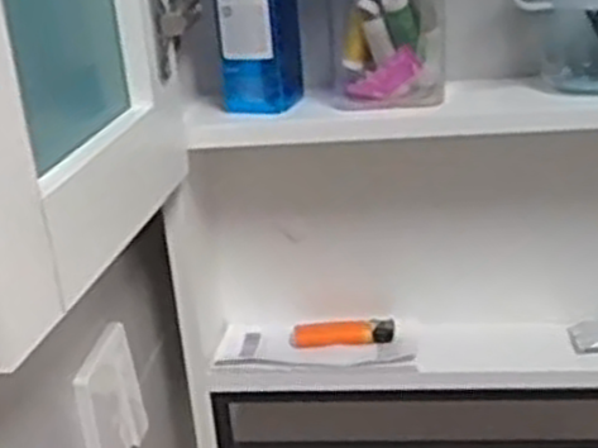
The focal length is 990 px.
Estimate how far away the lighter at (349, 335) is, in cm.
79.0
